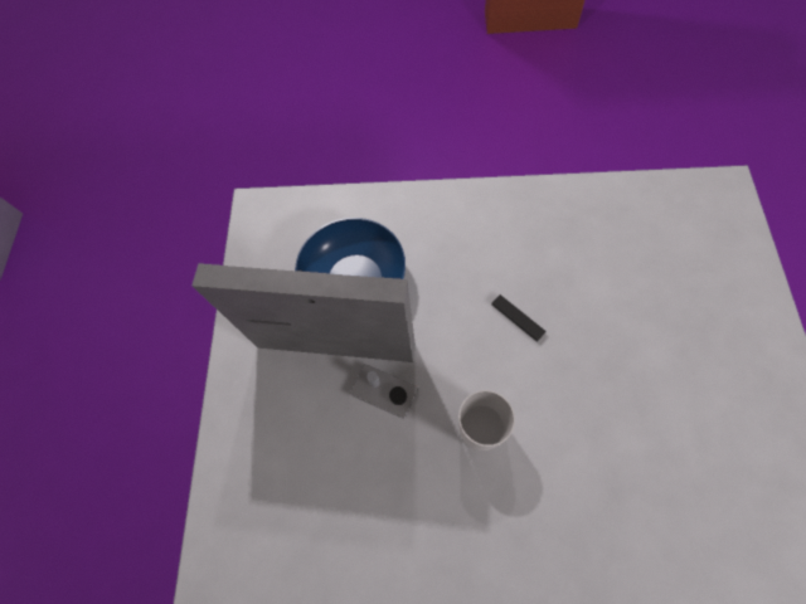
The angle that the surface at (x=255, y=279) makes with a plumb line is 90 deg.
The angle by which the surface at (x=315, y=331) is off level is 90 deg.
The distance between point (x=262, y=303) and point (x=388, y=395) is 192 mm.
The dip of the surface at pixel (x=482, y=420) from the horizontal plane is 0 deg.
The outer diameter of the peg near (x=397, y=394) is 20 mm.
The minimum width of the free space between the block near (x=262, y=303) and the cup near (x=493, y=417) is 83 mm.
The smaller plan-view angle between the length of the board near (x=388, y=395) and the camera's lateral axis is 24 deg.
